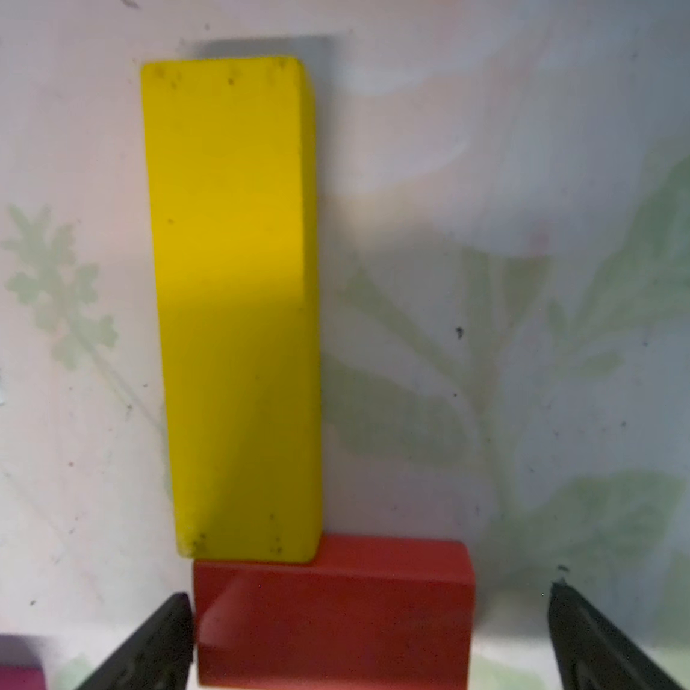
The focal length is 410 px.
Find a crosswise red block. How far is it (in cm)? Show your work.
Location: (334, 626)
Opposite edges: (195, 607), (473, 624)
Apparent size = sqrt((473 - 195)^2 + (624 - 607)^2) = 279 px
Real size: about 5.9 cm
Distance from the camera = focal length * real size / apparent size = 410 * 5.9 / 279 = 8.7 cm
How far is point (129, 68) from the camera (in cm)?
8.7
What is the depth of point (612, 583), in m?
0.097
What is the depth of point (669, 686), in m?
0.065
